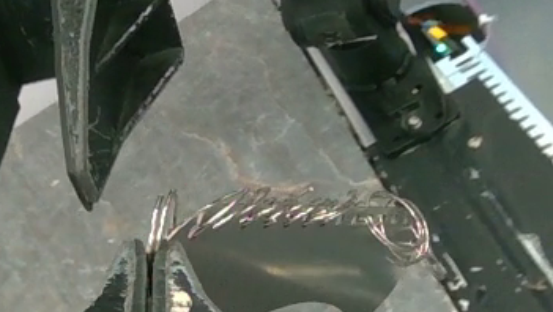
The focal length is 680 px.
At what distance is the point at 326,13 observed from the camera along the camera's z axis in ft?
1.832

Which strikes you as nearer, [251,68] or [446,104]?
[446,104]

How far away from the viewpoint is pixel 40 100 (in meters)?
0.909

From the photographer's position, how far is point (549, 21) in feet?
2.067

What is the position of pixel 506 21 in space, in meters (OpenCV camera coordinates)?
(0.199, -0.119, 0.650)

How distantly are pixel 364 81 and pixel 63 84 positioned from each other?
479 mm

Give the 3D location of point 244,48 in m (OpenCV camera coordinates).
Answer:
(-0.039, -0.123, 0.785)

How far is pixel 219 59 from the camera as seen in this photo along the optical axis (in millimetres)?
794

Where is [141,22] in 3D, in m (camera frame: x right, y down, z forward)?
(-0.045, -0.044, 0.222)

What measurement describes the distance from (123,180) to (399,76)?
0.312 m

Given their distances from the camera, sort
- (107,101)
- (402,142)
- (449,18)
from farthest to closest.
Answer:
(449,18) → (402,142) → (107,101)

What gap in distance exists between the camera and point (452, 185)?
1.879 feet

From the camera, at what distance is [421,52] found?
2.208 ft

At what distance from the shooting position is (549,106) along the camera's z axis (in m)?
0.581

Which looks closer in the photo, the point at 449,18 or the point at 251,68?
the point at 449,18

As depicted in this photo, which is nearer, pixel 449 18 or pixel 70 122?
pixel 70 122

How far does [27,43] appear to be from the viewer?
0.233 metres

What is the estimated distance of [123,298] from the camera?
0.355ft

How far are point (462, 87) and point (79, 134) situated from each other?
1.628 ft

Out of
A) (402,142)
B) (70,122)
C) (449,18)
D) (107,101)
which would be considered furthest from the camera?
(449,18)

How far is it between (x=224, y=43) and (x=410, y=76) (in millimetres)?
254

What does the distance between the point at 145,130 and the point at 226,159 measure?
0.436ft
